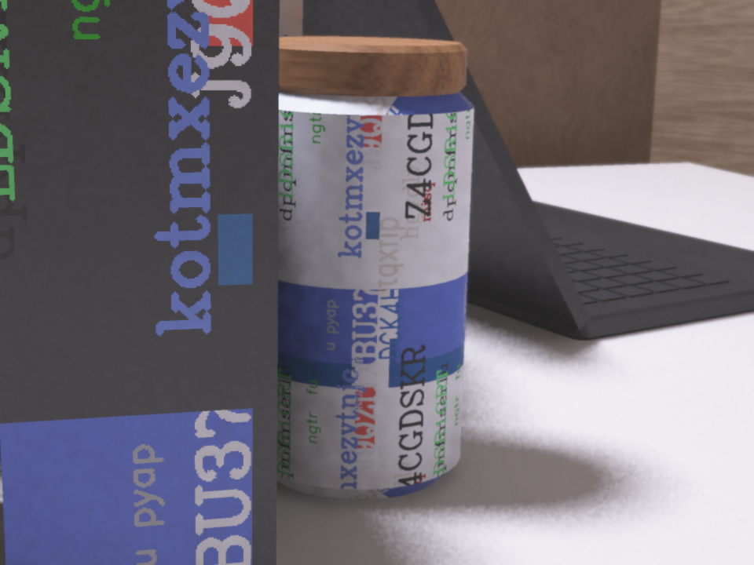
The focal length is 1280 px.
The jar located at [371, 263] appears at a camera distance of 38.9 cm.
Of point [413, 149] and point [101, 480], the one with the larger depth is point [413, 149].
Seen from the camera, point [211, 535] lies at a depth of 29.6 cm.
